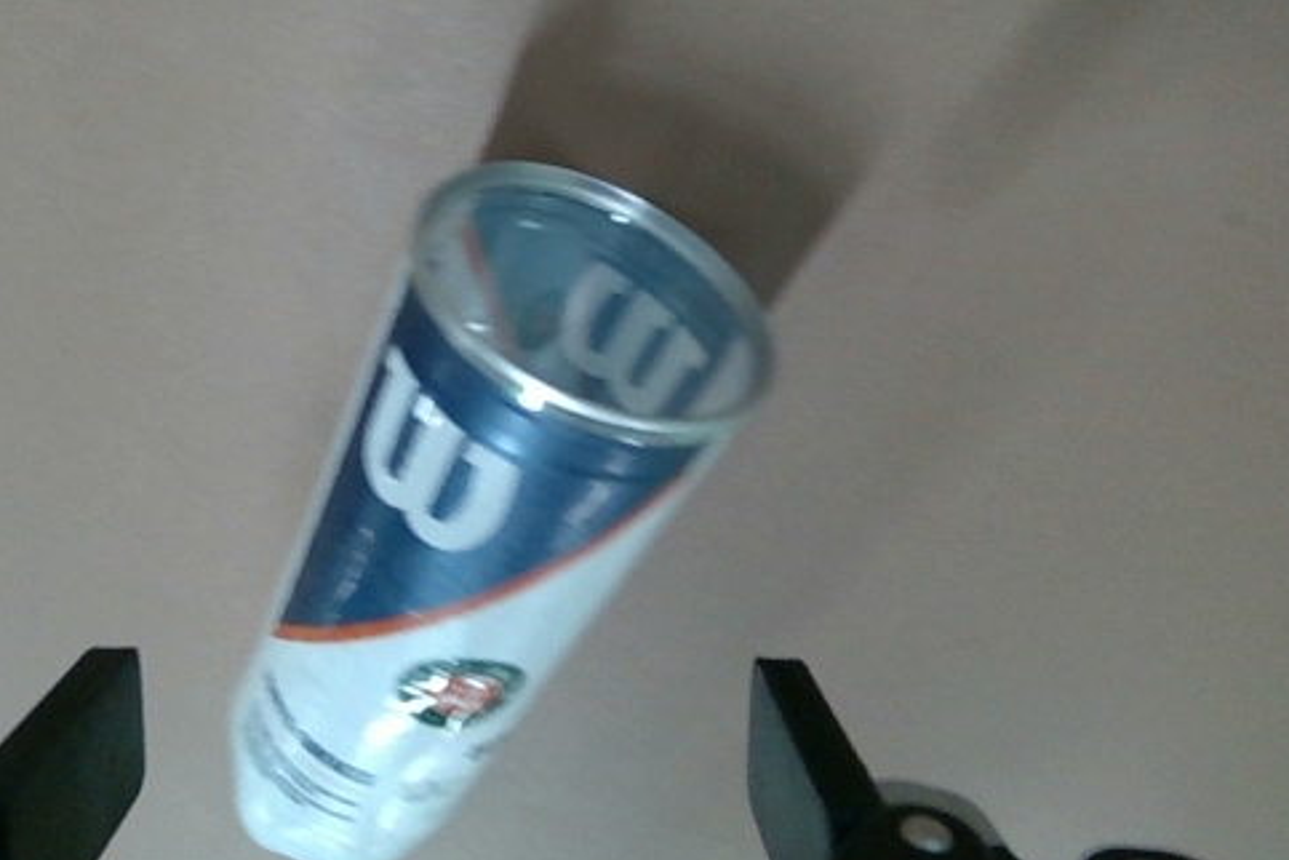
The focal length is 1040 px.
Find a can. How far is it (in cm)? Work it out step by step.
Pixel: (572, 356)
Opposite edges: (326, 474), (618, 586)
Span in pixels = sqrt((618 - 326)**2 + (586 - 474)**2) = 313 px
True span ~ 6.5 cm
Depth = focal length * true span / span in pixels = 1040 * 6.5 / 313 = 21.6 cm
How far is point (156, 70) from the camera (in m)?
0.24
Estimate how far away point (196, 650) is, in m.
0.37
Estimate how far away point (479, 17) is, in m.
0.21
